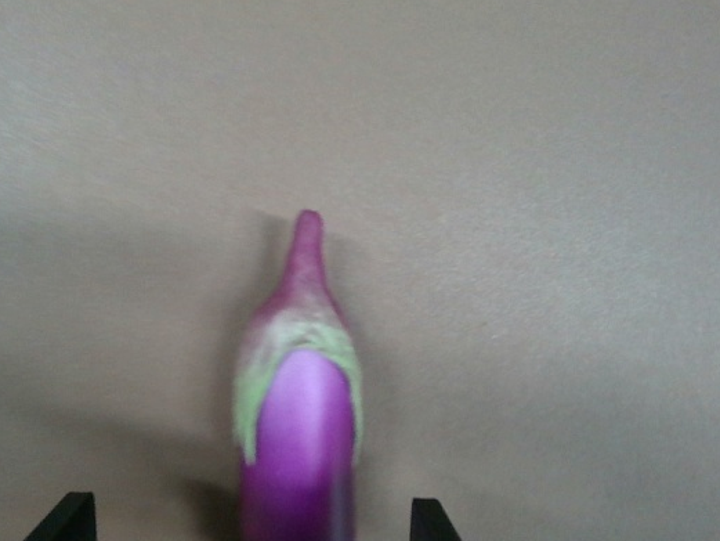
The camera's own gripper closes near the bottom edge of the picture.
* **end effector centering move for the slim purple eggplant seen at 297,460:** right: 1 centimetre / up: 3 centimetres
